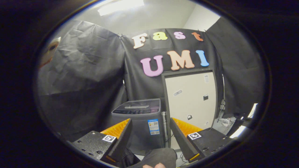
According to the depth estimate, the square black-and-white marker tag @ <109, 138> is 5.9cm from the camera.
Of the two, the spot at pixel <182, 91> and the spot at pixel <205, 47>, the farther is the spot at pixel <205, 47>.
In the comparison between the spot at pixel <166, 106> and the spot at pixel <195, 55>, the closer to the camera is the spot at pixel <166, 106>.
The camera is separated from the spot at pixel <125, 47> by 84.9cm.
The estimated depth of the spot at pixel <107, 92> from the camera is 66.3cm.
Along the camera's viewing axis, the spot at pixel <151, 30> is 82.9cm out.
